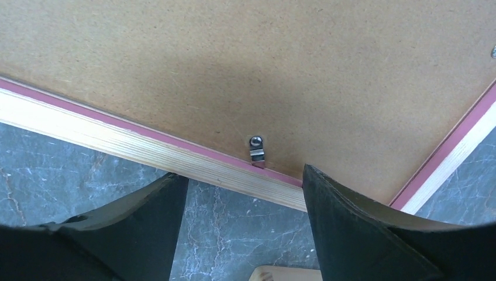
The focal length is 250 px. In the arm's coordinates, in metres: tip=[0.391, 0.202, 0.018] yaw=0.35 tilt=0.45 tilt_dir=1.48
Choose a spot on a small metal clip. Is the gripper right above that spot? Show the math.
Small metal clip: pixel (257, 153)
Going straight down, the gripper lands at: (244, 170)
Gap right in the picture ≈ 0.007 m
Gap up in the picture ≈ 0.012 m
Picture right, in the arm's axes = (cos(yaw), sin(yaw)) = (cos(0.35), sin(0.35)) = (0.939, 0.343)
Picture up, in the arm's axes = (-sin(yaw), cos(yaw)) = (-0.343, 0.939)
Move = gap right * picture right + gap up * picture up = 0.007 * (0.939, 0.343) + 0.012 * (-0.343, 0.939) = (0.002, 0.014) m
Target = tip + move = (0.391, 0.202) + (0.002, 0.014) = (0.393, 0.216) m
Length of the move = sqrt(0.002^2 + 0.014^2) = 0.014 m
Lined up (within 0.02 m)? 0.014 < 0.02, so yes
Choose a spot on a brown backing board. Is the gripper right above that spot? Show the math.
Brown backing board: pixel (348, 78)
Going straight down, the gripper lands at: (244, 170)
Gap right in the picture ≈ 0.055 m
Gap up in the picture ≈ 0.052 m
Picture right, in the arm's axes = (cos(yaw), sin(yaw)) = (cos(0.35), sin(0.35)) = (0.939, 0.343)
Picture up, in the arm's axes = (-sin(yaw), cos(yaw)) = (-0.343, 0.939)
Move = gap right * picture right + gap up * picture up = 0.055 * (0.939, 0.343) + 0.052 * (-0.343, 0.939) = (0.034, 0.068) m
Target = tip + move = (0.391, 0.202) + (0.034, 0.068) = (0.425, 0.270) m
Length of the move = sqrt(0.034^2 + 0.068^2) = 0.076 m
Lined up (within 0.02 m)? 0.076 >= 0.02, so no
